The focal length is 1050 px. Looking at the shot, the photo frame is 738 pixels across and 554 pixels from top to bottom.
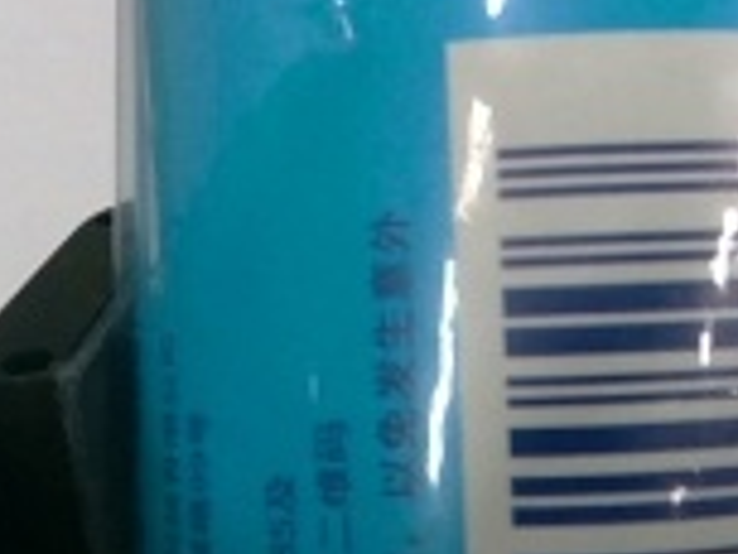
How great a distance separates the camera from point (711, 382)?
0.205 ft

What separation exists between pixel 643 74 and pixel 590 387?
0.020 m

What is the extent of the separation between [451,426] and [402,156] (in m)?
0.017

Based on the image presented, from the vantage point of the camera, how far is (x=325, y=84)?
0.068 metres

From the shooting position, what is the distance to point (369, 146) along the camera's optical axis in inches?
2.62

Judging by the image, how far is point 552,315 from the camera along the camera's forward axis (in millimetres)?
63

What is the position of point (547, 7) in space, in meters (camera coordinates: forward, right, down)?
(0.064, 0.011, -0.017)

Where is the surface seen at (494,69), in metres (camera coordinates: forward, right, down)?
(0.065, 0.008, -0.013)

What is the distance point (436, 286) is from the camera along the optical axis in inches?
2.55

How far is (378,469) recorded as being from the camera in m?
0.065

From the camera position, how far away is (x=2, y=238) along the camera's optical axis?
29.2 centimetres

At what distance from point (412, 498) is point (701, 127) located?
0.095ft

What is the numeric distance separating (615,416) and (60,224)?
251 mm

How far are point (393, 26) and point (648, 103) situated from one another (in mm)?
17

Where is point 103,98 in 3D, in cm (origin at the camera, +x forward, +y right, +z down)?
(30.1, -7.4, -5.0)

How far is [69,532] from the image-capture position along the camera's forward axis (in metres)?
0.082

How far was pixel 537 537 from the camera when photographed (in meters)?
0.063
